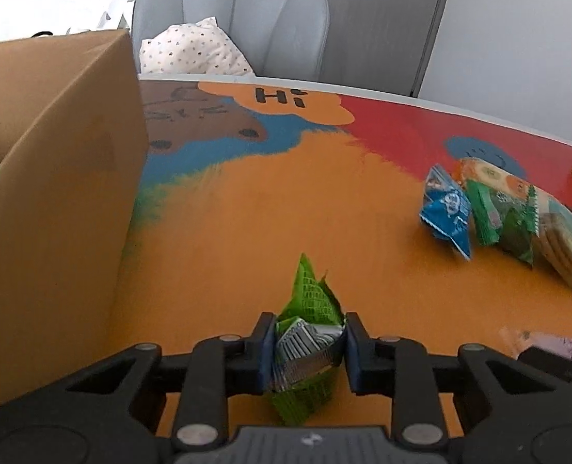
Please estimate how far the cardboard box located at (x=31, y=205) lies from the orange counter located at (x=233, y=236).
Around 138 millimeters.

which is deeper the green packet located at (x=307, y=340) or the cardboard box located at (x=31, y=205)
The green packet.

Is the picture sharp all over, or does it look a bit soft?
A bit soft

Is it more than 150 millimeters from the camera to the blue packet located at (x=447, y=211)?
Yes.

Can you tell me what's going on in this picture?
A dark gripper is positioned around a small shiny wrapped item on a colourful surface, with more small packets to the right and a cardboard-like box on the left.

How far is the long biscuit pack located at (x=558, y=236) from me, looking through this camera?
Around 208 millimeters.

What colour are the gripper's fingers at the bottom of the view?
The gripper's fingers are black.

